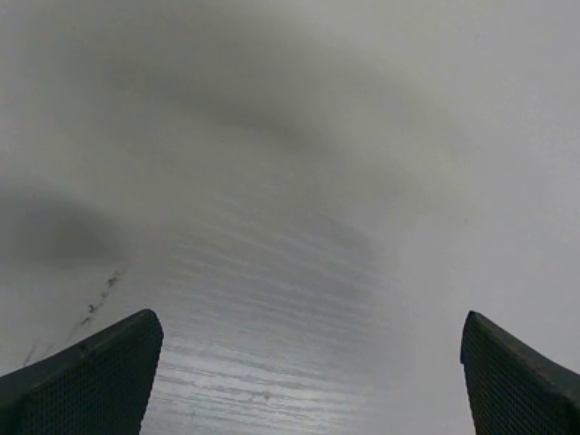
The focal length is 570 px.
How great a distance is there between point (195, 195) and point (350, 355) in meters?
0.085

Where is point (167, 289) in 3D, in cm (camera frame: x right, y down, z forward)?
(-3.7, 2.2, 17.4)

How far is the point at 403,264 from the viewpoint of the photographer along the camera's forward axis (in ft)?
0.675

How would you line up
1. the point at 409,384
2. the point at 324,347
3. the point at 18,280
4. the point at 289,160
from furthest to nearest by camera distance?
the point at 409,384 > the point at 324,347 > the point at 289,160 > the point at 18,280

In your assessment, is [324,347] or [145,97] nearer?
[145,97]

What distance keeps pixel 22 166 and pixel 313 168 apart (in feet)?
0.269

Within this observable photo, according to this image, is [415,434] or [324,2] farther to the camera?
[415,434]

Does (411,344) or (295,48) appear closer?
(295,48)

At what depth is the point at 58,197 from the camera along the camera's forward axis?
0.155 metres

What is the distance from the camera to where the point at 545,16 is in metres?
0.201

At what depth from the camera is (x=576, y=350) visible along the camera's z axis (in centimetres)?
26.0

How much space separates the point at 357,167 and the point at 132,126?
0.071m

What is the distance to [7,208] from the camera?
0.497 ft

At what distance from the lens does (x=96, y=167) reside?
0.157m

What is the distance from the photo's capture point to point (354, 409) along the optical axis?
21.5 centimetres

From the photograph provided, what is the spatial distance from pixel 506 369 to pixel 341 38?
0.110 meters

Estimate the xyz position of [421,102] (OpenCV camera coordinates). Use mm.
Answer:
(44, -38, 190)

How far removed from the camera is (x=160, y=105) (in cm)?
15.9

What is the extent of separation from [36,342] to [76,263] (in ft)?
0.084

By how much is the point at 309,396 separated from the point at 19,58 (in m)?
0.140

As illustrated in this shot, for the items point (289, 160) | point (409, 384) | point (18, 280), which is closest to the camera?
point (18, 280)

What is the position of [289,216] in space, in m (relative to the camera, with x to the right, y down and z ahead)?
(0.000, 0.000, 0.183)

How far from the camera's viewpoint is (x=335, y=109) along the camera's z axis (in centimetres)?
17.9
